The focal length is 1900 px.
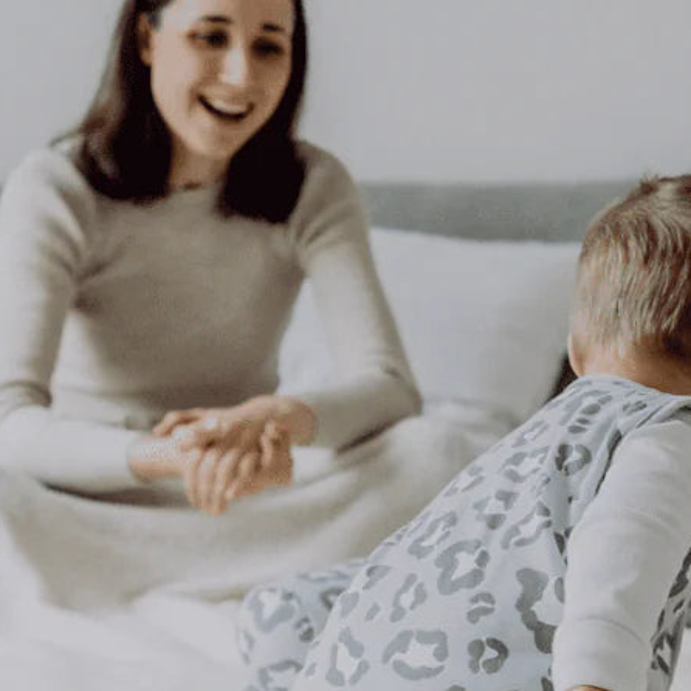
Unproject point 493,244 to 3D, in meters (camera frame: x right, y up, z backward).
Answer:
(0.21, 0.14, -2.71)

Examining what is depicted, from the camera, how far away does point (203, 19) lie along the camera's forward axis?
6.45 feet

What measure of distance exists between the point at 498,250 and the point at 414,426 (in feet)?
2.34

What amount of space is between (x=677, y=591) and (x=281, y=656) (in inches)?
19.4

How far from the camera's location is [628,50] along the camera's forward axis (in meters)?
3.02

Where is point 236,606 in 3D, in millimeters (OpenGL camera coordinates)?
(-106, -255, -1863)

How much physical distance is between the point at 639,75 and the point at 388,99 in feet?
1.32

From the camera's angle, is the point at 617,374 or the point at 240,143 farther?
the point at 240,143

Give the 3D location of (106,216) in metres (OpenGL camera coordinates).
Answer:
(-0.25, 0.14, -2.06)

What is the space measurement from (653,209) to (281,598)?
58 cm

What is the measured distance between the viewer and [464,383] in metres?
2.51

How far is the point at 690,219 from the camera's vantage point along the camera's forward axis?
119 cm

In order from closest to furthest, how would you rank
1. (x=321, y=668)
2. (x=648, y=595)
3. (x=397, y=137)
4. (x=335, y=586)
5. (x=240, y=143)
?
(x=648, y=595), (x=321, y=668), (x=335, y=586), (x=240, y=143), (x=397, y=137)

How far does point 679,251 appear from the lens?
46.5 inches

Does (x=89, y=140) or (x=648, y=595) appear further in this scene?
(x=89, y=140)

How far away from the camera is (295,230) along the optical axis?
6.94 feet

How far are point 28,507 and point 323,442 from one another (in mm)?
294

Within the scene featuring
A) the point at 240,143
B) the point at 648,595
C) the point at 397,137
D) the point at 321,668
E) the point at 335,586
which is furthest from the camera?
the point at 397,137

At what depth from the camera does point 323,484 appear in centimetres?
193

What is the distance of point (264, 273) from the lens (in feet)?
6.90

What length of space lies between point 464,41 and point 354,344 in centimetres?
108

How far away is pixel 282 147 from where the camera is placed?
2096mm

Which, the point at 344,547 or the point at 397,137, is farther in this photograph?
the point at 397,137
